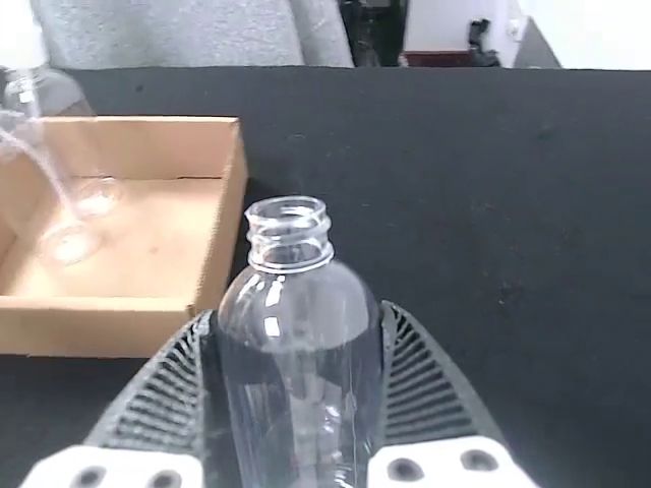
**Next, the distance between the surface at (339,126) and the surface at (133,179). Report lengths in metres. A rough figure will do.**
0.16 m.

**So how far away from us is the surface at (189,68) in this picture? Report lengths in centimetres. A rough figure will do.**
42 cm.

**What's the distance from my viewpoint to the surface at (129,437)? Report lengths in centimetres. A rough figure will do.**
8 cm.

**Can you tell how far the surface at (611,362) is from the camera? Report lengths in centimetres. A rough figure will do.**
23 cm.

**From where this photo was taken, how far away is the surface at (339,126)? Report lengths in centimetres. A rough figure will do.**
36 cm.

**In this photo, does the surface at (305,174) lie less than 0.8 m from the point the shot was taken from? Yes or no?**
Yes.

